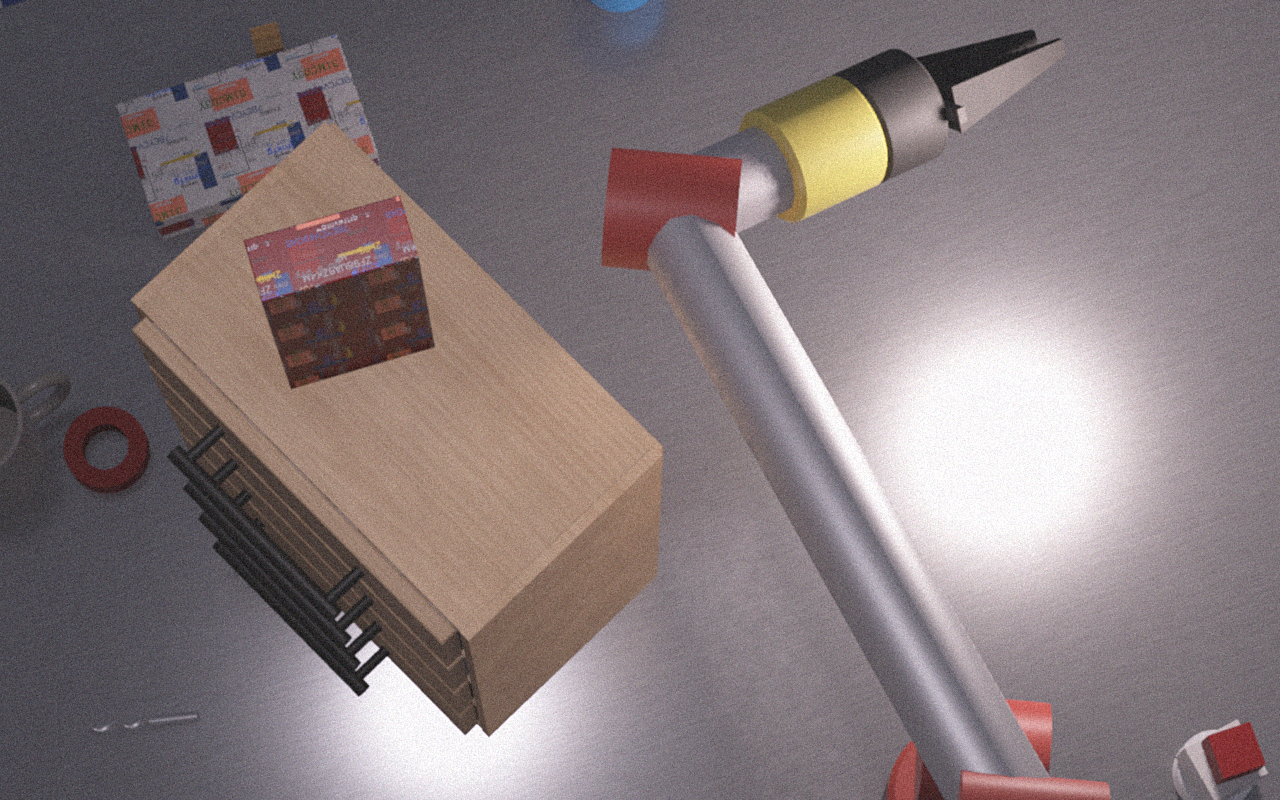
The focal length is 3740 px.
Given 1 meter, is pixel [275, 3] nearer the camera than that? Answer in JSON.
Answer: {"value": false}
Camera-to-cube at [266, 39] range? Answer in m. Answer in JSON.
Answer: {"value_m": 2.64}
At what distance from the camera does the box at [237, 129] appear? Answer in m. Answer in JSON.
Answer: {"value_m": 2.60}
